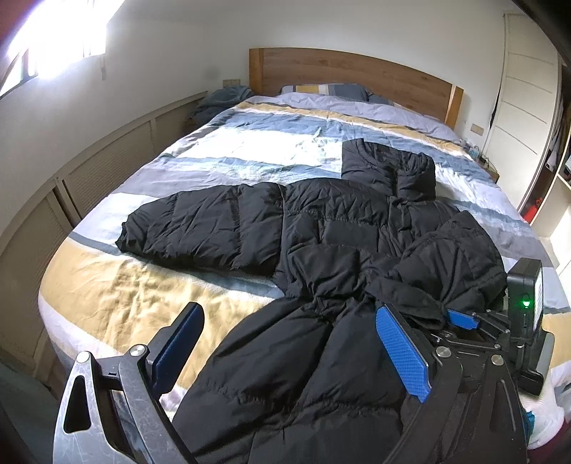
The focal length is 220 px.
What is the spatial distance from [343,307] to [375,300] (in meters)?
0.05

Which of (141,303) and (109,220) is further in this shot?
(109,220)

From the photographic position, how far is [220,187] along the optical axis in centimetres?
44.3

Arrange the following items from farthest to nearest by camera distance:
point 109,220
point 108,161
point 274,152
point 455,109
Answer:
point 455,109 → point 108,161 → point 274,152 → point 109,220

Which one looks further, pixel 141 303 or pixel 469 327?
pixel 141 303

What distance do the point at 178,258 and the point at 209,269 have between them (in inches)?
2.27

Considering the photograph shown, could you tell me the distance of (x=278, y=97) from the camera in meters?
1.34

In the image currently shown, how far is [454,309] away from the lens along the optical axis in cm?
23.1

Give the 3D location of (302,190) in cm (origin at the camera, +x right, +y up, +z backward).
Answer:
(2.8, 11.0, -45.0)

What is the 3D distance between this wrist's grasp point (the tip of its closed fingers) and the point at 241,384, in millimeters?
134

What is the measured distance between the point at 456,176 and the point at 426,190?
1.528ft

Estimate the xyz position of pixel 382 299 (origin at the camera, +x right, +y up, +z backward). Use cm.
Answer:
(10.9, -6.6, -23.7)

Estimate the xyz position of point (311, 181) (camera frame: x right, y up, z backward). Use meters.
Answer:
(0.049, 0.136, -0.471)

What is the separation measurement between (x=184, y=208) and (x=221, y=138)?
1.793 ft

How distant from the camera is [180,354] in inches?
3.08

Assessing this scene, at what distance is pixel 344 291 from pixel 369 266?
0.07m

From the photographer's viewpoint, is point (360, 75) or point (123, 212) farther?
point (360, 75)

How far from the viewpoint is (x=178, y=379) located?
23.5cm

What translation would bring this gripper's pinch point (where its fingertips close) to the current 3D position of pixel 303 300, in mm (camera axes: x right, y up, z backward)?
(19, -42, -154)

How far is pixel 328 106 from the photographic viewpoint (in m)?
1.26

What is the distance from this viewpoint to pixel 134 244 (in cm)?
32.3

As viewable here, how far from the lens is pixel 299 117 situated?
42.37 inches

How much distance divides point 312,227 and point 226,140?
0.63m

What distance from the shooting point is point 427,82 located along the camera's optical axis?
3.830 ft

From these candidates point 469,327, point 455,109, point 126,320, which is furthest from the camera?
point 455,109

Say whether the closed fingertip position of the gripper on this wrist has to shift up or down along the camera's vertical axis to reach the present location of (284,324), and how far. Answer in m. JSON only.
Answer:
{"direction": "down", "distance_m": 0.063}

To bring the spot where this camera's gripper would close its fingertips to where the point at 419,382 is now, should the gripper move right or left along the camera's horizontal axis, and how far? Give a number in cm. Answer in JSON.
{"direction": "right", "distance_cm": 4.8}
